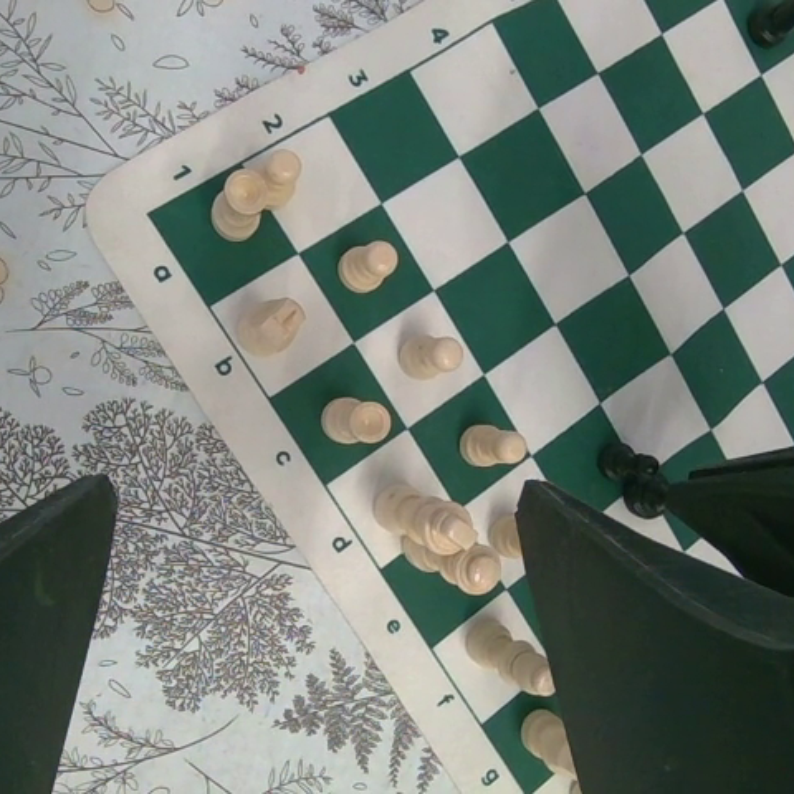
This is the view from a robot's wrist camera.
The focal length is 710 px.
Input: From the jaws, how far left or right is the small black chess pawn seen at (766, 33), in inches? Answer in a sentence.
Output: Relative to the jaws, the side-to-side position of the small black chess pawn seen at (766, 33) is 7.4 in right.
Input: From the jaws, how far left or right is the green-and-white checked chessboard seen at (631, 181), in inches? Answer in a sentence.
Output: Relative to the jaws, the side-to-side position of the green-and-white checked chessboard seen at (631, 181) is 4.9 in right.
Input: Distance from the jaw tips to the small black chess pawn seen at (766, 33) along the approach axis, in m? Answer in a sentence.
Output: Measured along the approach axis, the fingertips are short of the small black chess pawn seen at (766, 33) by 0.233 m.
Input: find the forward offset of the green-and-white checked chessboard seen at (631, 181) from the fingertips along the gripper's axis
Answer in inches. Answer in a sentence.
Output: Along the tool axis, the green-and-white checked chessboard seen at (631, 181) sits beyond the tool tip by 6.8 in.
